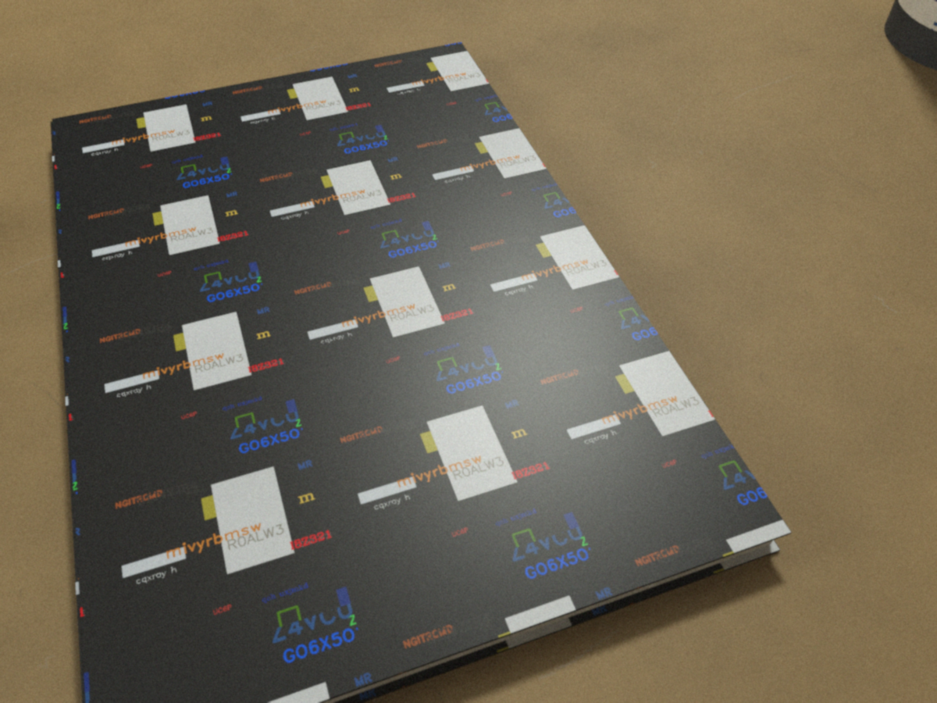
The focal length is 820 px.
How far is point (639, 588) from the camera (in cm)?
19.4
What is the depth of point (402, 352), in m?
0.231
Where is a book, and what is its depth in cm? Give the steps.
Pixel: (358, 394)
Edges: (68, 436), (653, 327)
Size in the image = √((653 - 68)² + (436 - 327)²) = 595 px
Real size ≈ 16.2 cm
Depth = focal length × real size / size in the image = 820 × 16.2 / 595 = 22.3 cm
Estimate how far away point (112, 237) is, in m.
0.262
